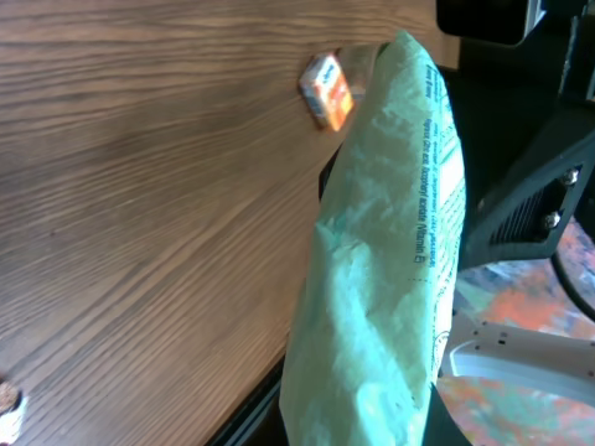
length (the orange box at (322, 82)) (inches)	3.2
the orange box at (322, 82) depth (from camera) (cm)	43.9
